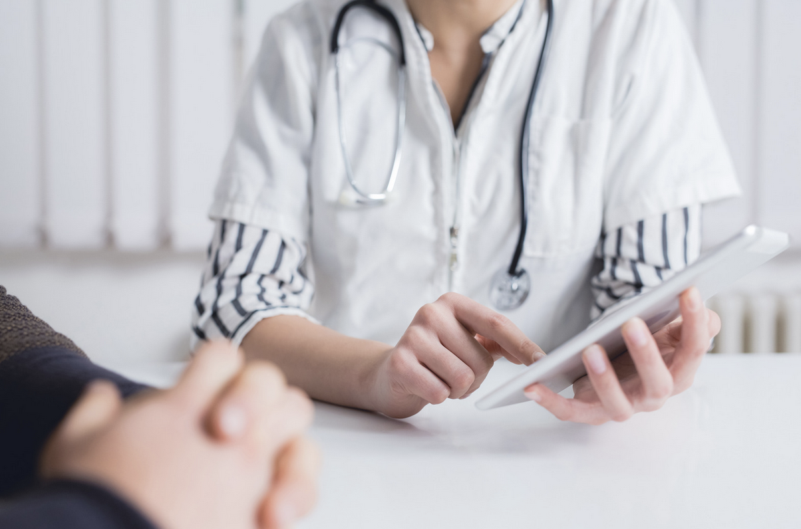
sensor-to-white tablet distance: 0.520 m
distance camera to the spot at pixel (297, 410): 0.378 m
the spot at pixel (137, 440) range from camera: 0.349 m
Distance (the spot at pixel (297, 410), the white tablet at (646, 310)): 0.257 m
depth separation the spot at pixel (179, 444) to the spot at pixel (437, 313): 0.274 m
Euclidean the spot at pixel (437, 313)–the spot at pixel (179, 444): 0.305 m
